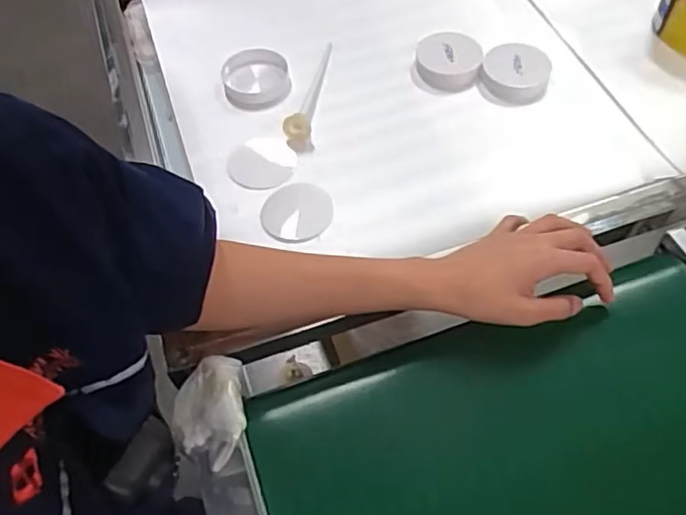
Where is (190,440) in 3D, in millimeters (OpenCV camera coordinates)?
(-113, 136, 465)

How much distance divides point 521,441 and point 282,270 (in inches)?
8.71

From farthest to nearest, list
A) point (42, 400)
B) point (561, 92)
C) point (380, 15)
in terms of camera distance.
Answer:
1. point (380, 15)
2. point (561, 92)
3. point (42, 400)

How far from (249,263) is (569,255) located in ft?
0.828

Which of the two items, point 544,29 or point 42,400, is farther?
point 544,29

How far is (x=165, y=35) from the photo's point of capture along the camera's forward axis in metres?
0.810

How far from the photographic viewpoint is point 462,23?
2.518ft

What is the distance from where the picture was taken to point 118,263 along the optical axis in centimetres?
31.7

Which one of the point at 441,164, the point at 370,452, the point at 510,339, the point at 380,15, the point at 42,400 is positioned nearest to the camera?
the point at 42,400

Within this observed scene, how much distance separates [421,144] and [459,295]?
236 millimetres

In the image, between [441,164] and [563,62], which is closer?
[441,164]

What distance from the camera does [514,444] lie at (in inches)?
18.15

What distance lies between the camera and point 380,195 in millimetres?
631

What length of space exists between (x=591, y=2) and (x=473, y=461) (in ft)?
2.106

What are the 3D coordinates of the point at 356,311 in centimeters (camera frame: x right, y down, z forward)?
(1.1, 4.3, 50.3)

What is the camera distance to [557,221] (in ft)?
1.746

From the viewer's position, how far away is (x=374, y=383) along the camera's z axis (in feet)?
1.626

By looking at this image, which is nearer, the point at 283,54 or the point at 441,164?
the point at 441,164

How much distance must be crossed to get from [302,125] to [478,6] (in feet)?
0.989

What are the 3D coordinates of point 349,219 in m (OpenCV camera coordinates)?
(0.007, -0.038, 0.618)

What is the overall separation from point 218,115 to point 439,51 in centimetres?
27.2

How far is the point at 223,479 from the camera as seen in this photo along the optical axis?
17.95 inches

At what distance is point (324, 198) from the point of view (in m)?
0.633
